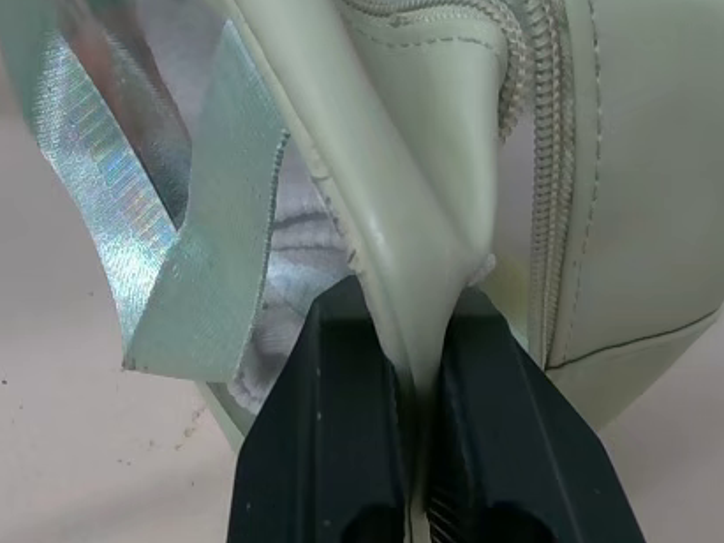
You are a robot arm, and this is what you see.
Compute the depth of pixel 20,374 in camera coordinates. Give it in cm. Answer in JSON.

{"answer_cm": 20.7}

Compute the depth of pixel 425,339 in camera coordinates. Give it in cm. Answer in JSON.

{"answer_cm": 7.1}

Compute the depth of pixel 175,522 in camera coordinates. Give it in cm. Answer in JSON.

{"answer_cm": 18.7}

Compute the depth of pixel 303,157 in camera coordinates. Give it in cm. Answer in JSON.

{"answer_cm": 7.1}

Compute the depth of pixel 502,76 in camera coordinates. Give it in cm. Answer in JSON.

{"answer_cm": 8.3}

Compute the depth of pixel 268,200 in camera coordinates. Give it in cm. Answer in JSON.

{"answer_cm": 10.1}

